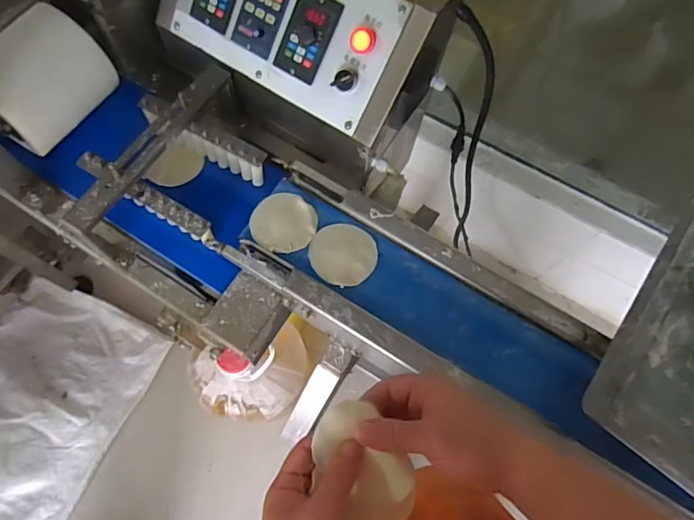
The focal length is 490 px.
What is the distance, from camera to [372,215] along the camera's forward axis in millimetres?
646

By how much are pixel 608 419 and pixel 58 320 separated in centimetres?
134.0

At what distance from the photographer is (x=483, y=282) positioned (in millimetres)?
630

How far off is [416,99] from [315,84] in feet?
0.476

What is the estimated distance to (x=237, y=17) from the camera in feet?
1.976

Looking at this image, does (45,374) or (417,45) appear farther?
(45,374)

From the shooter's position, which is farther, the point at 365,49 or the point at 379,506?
the point at 365,49

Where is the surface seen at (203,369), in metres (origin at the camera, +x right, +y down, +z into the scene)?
(-0.289, 0.221, 0.987)

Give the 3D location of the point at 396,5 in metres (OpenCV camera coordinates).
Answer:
(0.055, -0.284, 0.539)

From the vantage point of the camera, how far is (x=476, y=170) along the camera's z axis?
118.3 cm

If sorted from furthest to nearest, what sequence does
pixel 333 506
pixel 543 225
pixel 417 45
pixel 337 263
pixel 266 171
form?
1. pixel 543 225
2. pixel 266 171
3. pixel 337 263
4. pixel 417 45
5. pixel 333 506

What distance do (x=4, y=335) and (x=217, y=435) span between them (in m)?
0.650

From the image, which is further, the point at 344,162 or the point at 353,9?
the point at 344,162

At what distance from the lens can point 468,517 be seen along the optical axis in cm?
57.3

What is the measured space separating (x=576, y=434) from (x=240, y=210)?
1.680 ft

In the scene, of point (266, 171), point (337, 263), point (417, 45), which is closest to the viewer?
point (417, 45)

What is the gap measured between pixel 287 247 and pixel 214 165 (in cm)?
18.4

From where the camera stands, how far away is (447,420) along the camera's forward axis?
0.371 metres

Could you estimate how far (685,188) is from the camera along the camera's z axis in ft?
4.871

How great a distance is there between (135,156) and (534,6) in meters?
1.340

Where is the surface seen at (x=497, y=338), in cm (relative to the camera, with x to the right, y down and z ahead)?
(18.8, 9.8, 61.3)

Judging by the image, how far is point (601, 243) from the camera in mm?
1171

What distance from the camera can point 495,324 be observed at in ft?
2.032
